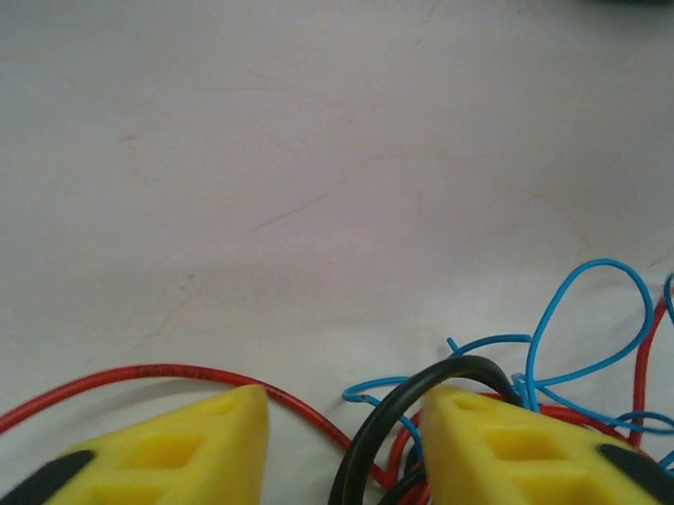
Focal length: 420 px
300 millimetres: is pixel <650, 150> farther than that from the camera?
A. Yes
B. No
B.
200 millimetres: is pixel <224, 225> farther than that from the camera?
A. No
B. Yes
A.
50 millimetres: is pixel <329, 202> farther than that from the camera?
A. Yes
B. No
A.
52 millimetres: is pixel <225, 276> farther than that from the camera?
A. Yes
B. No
A.
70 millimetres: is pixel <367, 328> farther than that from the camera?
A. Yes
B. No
A.
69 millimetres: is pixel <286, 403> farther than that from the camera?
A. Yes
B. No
A.
